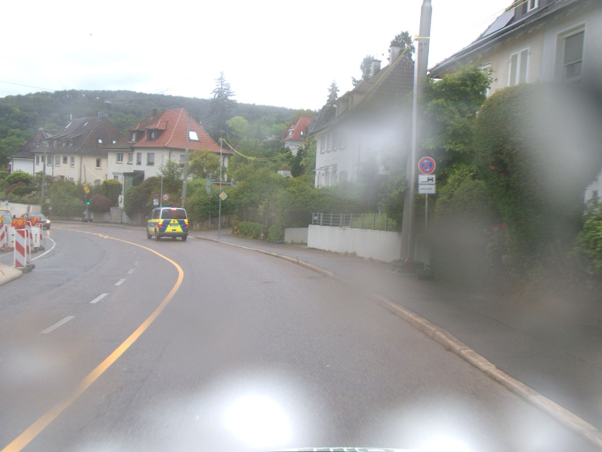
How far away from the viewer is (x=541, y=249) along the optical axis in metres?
10.6

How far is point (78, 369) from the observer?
20.5 feet

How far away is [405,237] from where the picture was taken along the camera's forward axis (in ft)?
55.5

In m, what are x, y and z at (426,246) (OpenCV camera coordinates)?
(3.46, 0.52, 16.69)

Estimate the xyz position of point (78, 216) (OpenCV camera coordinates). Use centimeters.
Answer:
(-2702, -115, 7462)

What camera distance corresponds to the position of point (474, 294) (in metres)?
11.5

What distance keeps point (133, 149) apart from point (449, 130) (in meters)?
63.6

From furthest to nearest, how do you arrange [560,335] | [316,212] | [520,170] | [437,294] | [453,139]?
[316,212] → [453,139] → [437,294] → [520,170] → [560,335]

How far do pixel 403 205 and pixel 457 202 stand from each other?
169 inches

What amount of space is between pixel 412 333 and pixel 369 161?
95.3 feet

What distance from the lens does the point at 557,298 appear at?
9.55 meters

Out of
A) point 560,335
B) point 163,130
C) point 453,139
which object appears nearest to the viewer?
point 560,335

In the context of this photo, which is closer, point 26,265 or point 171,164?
point 26,265

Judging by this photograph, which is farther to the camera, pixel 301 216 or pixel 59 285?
pixel 301 216

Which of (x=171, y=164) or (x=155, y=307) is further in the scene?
(x=171, y=164)

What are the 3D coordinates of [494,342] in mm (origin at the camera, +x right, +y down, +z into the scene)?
(2316, 1325, 7230)

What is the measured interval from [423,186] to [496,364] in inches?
357

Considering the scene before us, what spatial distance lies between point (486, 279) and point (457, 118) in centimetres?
487

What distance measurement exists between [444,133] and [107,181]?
70.9 metres

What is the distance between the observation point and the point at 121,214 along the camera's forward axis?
66731 millimetres

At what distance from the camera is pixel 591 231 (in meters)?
9.32

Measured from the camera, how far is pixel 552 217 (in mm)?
10335

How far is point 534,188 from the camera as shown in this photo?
1024 cm
